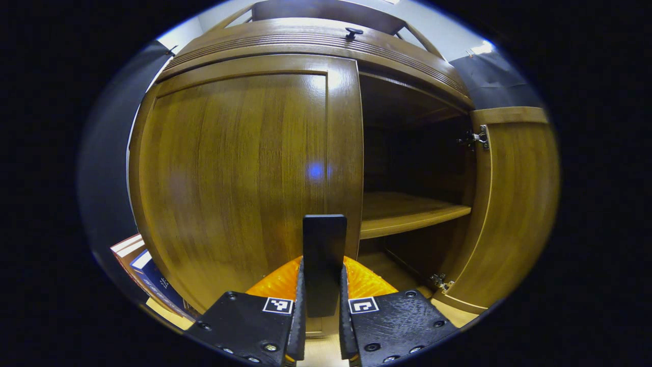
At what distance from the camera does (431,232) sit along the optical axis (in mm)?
331

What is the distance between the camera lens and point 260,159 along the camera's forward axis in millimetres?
125

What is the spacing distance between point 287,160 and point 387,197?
30.6 centimetres

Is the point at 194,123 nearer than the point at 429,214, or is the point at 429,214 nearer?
the point at 194,123

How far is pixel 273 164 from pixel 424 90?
0.798ft

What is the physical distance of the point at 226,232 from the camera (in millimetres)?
128

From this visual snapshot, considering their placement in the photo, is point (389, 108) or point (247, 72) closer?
point (247, 72)

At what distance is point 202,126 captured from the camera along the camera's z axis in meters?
0.109

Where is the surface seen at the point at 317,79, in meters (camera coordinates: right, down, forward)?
(-0.006, -0.113, 0.124)

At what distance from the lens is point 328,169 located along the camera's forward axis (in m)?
0.132

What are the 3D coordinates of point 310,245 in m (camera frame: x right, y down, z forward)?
(-0.010, 0.050, 0.113)

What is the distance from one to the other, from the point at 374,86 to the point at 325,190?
187 mm

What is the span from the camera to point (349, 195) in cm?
13.7

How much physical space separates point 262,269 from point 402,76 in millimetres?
313

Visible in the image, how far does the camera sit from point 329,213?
0.445ft

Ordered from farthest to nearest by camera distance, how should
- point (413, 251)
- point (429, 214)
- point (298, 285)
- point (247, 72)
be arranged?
point (413, 251) → point (429, 214) → point (247, 72) → point (298, 285)

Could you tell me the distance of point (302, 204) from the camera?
0.135 m

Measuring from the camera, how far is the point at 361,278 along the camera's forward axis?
0.305ft

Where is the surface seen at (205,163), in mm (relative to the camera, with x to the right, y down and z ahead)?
(-104, -22, 115)

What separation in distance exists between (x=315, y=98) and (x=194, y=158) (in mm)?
126

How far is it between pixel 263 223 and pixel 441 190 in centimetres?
36.4

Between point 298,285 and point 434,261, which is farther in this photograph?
point 434,261

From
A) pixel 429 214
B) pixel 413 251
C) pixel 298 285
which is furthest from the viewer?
pixel 413 251
